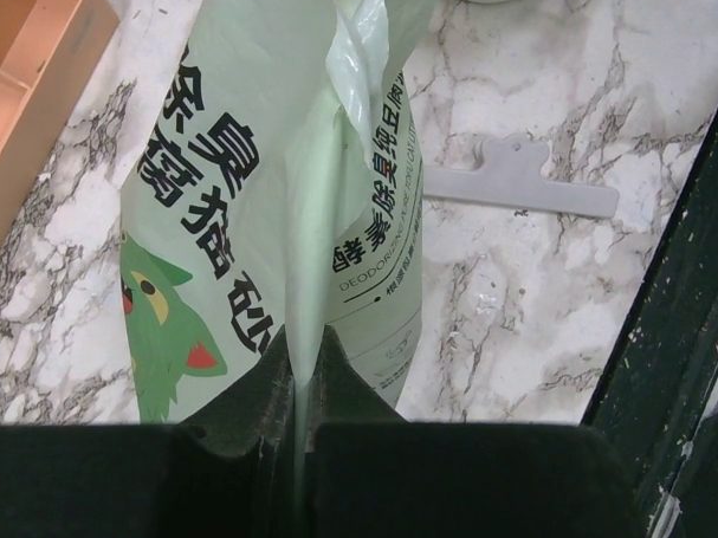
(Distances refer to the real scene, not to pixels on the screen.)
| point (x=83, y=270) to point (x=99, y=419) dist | 3.9 in |
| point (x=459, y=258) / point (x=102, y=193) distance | 9.8 in |
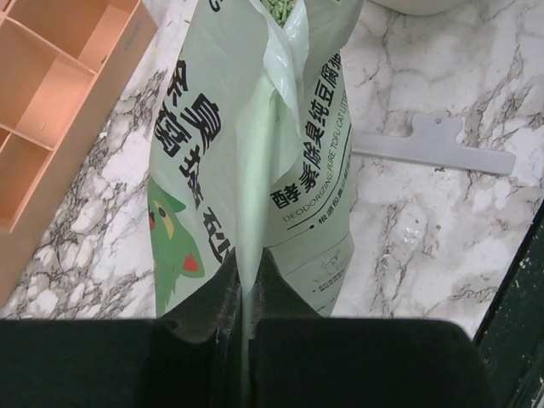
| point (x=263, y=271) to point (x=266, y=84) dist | 2.6 in |
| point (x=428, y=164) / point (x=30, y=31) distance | 14.2 in |
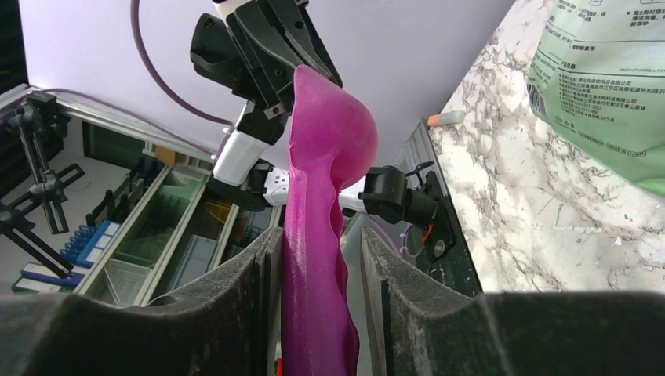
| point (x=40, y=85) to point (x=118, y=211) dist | 75.3 in |
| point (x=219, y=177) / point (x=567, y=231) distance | 20.4 in |
